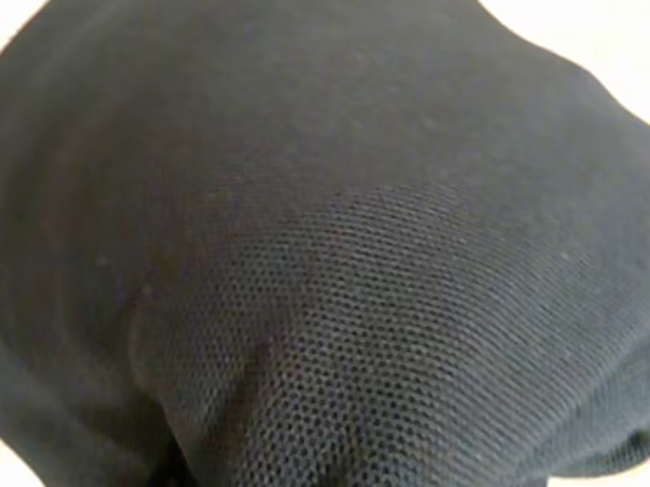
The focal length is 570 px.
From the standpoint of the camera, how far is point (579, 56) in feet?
1.297

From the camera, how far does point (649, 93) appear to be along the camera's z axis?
0.420 m

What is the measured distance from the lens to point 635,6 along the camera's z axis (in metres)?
0.408

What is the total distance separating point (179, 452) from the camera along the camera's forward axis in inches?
3.04

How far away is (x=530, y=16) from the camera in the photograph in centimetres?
37.8

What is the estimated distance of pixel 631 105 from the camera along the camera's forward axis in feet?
1.362

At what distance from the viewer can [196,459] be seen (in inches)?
2.80

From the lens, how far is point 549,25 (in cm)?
38.4

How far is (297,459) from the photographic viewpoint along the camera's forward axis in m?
0.064
